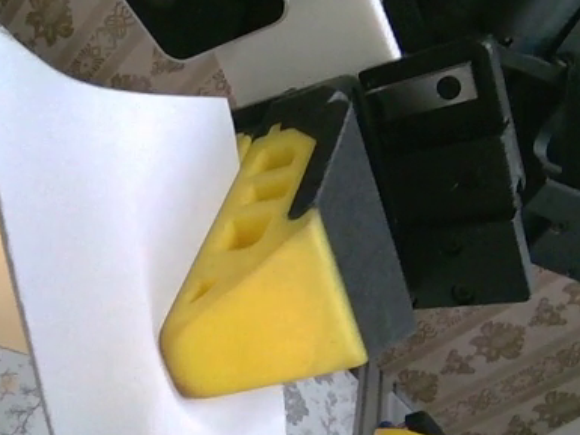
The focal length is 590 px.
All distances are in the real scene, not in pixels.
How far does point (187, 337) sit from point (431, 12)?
155 millimetres

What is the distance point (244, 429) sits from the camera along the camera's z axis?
4.76 inches

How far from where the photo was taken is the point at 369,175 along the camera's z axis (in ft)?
0.44

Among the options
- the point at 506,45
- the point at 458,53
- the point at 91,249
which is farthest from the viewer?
the point at 506,45

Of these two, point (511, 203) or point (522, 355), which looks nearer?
point (511, 203)

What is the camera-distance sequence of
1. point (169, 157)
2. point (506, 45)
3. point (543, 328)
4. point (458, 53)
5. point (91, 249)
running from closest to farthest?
1. point (91, 249)
2. point (169, 157)
3. point (458, 53)
4. point (506, 45)
5. point (543, 328)

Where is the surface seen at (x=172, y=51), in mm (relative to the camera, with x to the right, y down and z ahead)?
(-32, -45, 161)

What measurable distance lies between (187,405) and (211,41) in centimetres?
9.8

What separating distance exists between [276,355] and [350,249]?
26mm

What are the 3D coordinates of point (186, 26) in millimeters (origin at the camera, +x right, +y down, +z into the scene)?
(-28, -51, 156)

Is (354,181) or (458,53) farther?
(458,53)

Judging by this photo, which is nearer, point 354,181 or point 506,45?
point 354,181

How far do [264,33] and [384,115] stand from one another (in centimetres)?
3.9

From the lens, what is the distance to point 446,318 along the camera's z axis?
2.635 ft

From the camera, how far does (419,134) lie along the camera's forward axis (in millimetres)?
156

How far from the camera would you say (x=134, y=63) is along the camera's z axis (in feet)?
2.39

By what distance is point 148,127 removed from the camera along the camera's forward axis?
4.09 inches

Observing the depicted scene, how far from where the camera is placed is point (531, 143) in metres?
0.22

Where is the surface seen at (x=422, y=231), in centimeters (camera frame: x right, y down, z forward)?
(3.4, 0.4, 15.8)

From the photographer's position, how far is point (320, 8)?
0.507 feet

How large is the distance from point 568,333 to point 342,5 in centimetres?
74.6

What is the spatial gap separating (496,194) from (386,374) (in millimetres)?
744

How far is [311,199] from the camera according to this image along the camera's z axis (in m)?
0.11
